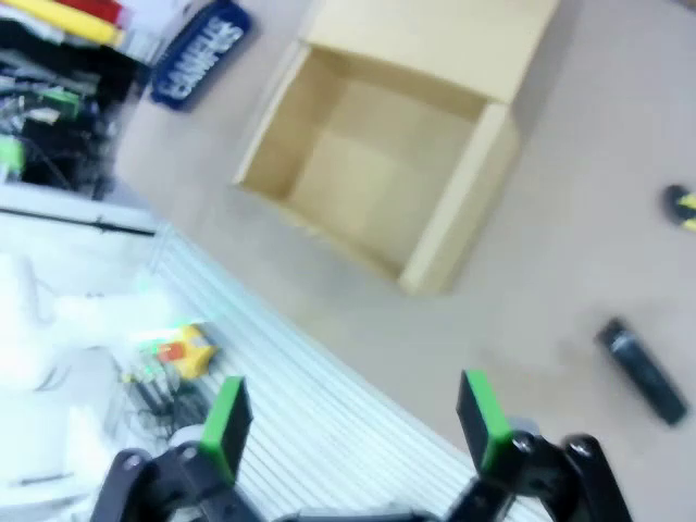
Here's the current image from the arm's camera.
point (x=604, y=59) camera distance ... 0.315 m
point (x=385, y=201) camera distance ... 0.429 m
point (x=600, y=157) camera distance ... 0.322 m
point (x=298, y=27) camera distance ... 0.499 m
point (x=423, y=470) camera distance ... 0.528 m
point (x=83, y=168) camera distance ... 2.327 m
